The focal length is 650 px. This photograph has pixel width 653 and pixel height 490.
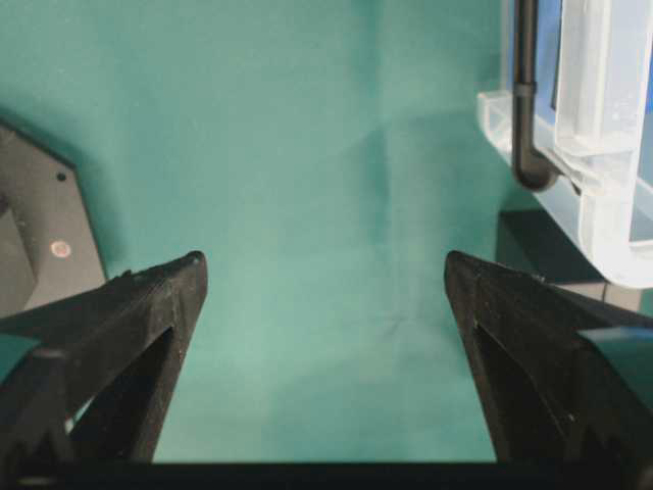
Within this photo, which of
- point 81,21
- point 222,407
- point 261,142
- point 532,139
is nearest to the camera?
point 532,139

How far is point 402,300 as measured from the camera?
44.2 cm

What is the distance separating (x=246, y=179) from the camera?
39.1cm

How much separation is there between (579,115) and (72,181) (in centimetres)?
26.9

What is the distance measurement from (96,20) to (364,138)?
16.1cm

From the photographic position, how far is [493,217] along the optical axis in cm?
41.9

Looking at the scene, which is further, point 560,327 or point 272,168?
point 272,168

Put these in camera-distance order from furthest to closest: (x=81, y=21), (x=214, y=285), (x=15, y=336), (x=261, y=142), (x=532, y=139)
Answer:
(x=214, y=285) → (x=261, y=142) → (x=81, y=21) → (x=532, y=139) → (x=15, y=336)

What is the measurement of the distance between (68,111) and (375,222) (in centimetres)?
19.3

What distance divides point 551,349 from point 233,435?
422mm

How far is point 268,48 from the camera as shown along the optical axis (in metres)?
0.356

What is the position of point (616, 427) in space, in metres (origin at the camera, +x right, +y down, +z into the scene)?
(0.041, 0.025, 0.087)

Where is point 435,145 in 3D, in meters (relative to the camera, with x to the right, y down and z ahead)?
(0.072, -0.057, 0.392)

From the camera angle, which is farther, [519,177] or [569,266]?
[569,266]

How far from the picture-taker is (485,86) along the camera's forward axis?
37.7 cm

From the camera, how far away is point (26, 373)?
3.58 inches

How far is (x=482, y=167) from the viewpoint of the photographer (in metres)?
0.401

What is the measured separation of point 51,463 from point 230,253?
326mm

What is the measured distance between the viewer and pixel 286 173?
39.2 cm

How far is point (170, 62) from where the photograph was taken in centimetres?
35.6

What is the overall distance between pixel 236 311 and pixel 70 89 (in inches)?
6.84

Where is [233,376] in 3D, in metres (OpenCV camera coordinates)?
(-0.059, 0.097, 0.463)

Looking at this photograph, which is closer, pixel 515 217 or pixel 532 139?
pixel 532 139
